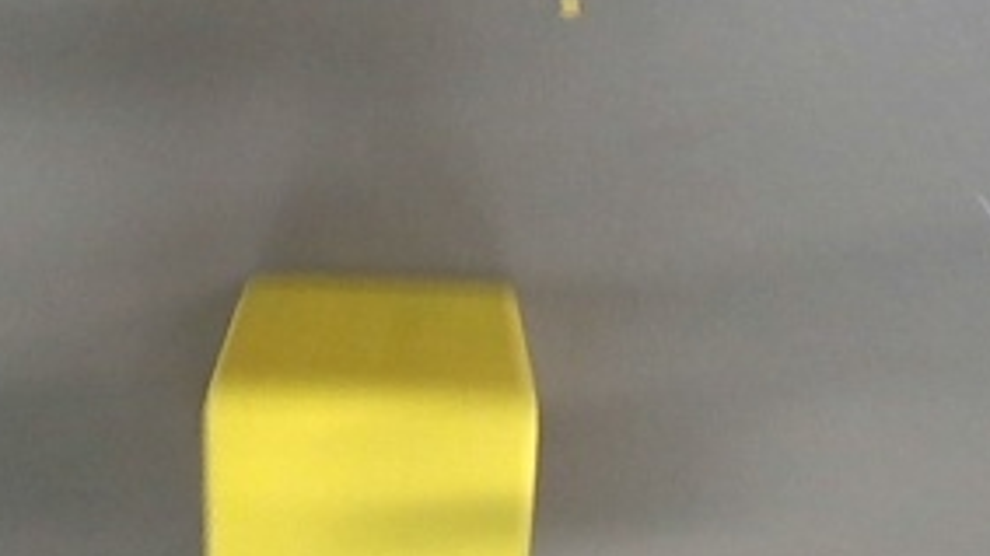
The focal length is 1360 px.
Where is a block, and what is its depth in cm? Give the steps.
Pixel: (369, 480)
Opposite edges: (204, 487), (536, 487)
Size in pixels = 536 - 204 = 332 px
True size ≈ 5.0 cm
Distance = focal length * true size / size in pixels = 1360 * 5.0 / 332 = 20.5 cm
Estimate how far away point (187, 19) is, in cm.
23.4
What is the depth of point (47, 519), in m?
0.26
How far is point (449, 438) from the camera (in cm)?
20.0
